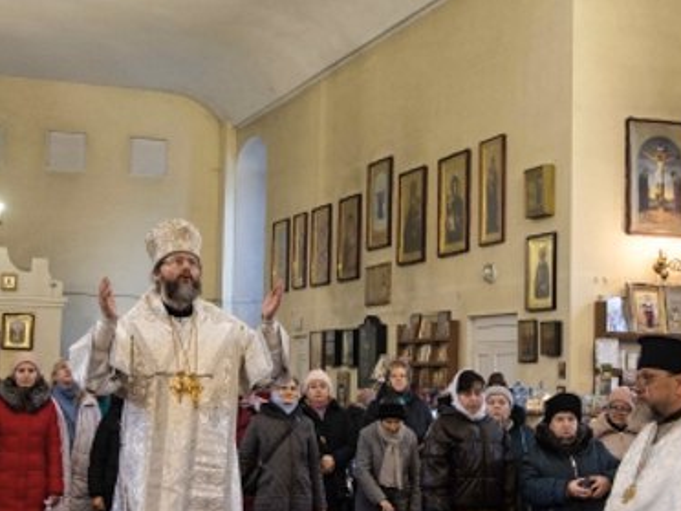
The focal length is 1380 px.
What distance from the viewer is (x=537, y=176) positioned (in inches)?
601

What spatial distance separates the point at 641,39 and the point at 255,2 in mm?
7871

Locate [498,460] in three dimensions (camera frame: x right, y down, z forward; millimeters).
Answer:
(1001, 1297, 8686)

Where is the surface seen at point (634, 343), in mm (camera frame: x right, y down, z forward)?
(3103, 928, 14436)

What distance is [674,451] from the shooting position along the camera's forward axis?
523 cm

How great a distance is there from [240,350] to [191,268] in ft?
1.59

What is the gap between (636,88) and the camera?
14950 millimetres

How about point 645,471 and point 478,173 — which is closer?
point 645,471

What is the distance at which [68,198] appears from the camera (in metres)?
26.4

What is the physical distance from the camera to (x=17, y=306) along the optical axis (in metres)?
24.0

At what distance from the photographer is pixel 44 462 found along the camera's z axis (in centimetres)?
1031

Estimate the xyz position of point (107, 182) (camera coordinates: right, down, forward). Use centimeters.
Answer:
(-440, -138, 2661)

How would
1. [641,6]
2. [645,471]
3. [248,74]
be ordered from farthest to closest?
[248,74], [641,6], [645,471]

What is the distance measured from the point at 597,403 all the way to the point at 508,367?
2215 mm

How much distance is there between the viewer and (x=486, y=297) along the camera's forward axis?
53.8 feet

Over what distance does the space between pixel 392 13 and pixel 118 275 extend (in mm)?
9316

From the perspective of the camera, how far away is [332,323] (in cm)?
2153

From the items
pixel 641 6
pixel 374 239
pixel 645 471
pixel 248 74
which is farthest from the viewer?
pixel 248 74

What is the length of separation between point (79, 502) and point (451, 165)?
768 cm

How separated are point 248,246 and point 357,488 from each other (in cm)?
1610

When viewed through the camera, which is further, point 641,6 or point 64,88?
point 64,88

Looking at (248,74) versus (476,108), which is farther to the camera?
(248,74)

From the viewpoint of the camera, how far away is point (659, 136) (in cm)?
1498
